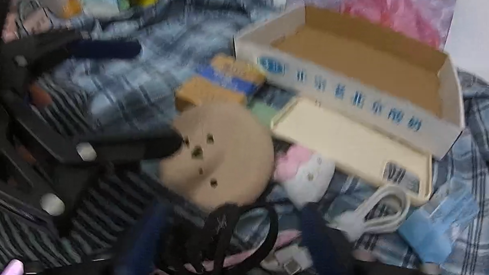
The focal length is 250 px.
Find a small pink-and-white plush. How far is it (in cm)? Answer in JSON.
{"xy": [303, 172], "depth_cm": 15.7}
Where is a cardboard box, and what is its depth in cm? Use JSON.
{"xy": [362, 69], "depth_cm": 27.0}
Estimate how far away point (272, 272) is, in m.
0.127
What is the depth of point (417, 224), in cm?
12.0
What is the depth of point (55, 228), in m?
0.070
